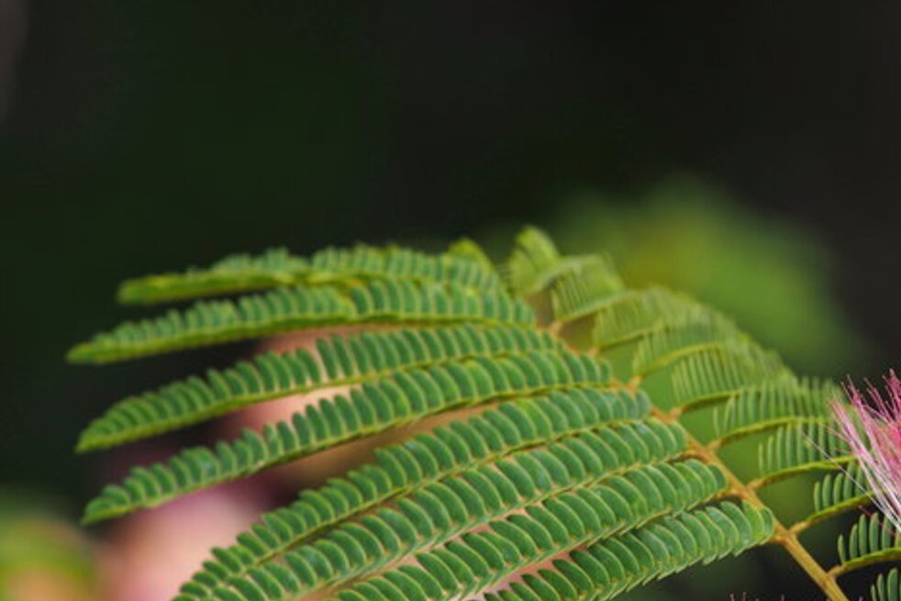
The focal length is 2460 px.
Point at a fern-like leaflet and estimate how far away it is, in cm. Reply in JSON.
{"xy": [478, 450], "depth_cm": 39.6}
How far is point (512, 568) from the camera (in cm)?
36.7
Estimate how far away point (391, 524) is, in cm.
37.7
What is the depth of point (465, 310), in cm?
46.2
